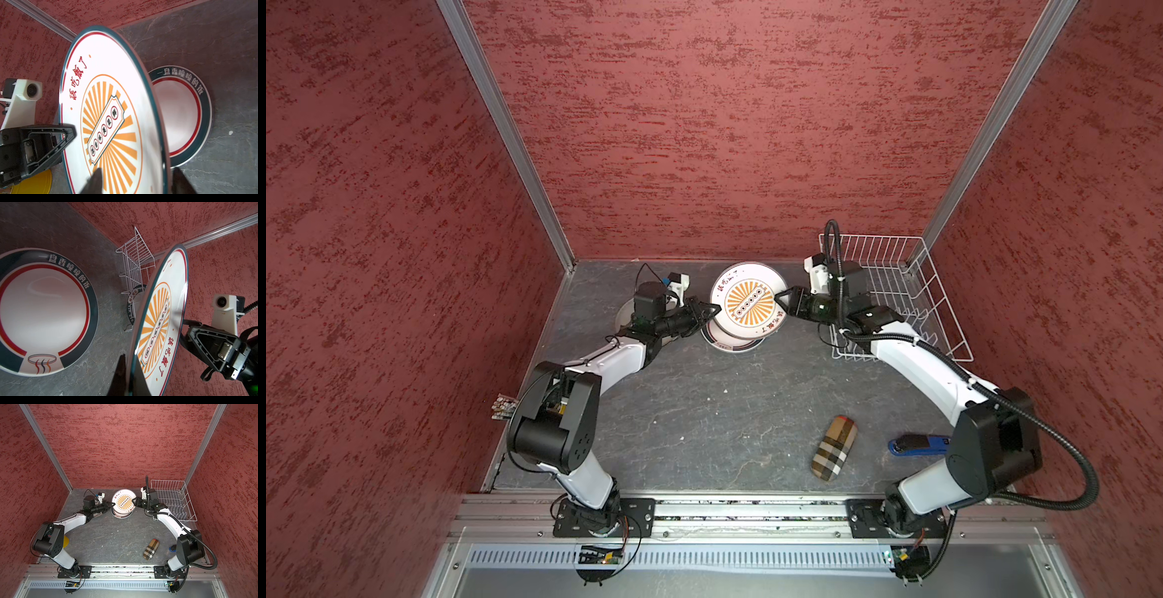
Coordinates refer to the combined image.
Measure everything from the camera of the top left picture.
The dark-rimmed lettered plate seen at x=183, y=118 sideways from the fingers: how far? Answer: Estimate: 100 millimetres right.
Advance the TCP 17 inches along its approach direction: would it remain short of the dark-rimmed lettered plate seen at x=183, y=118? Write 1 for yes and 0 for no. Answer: 0
